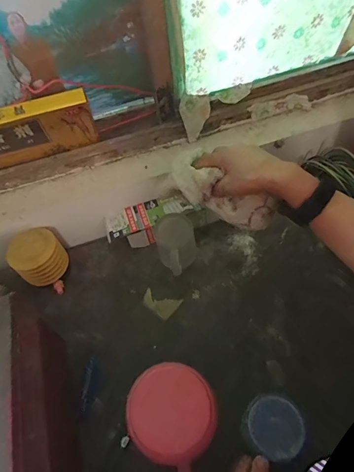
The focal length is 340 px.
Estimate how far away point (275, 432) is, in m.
0.44
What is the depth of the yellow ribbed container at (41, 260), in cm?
67.1
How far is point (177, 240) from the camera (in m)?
0.62
